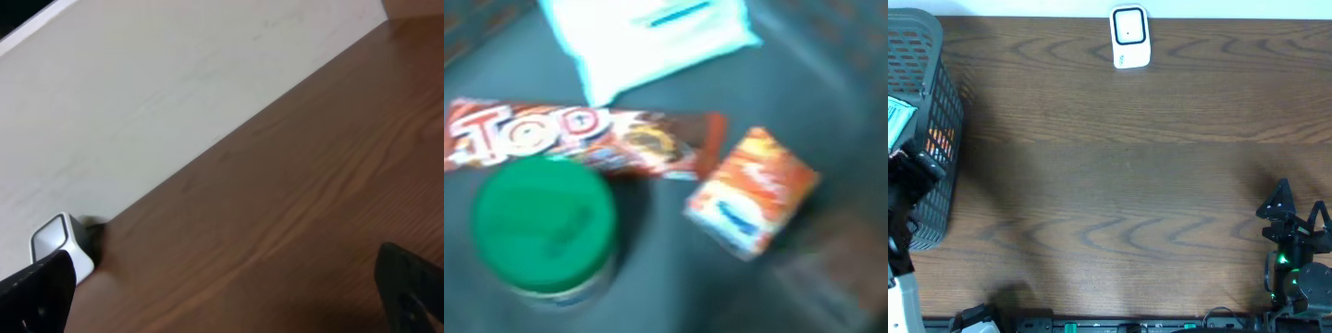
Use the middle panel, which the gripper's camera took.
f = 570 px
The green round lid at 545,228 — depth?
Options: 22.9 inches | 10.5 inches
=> 10.5 inches
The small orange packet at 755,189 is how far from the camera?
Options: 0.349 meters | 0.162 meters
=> 0.349 meters
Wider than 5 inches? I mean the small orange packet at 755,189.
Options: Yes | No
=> No
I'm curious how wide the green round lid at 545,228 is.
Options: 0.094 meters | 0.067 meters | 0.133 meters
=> 0.067 meters
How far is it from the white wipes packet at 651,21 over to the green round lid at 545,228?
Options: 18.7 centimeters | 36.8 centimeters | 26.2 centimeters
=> 18.7 centimeters
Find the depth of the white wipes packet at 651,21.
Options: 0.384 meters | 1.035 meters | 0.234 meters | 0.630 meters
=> 0.384 meters
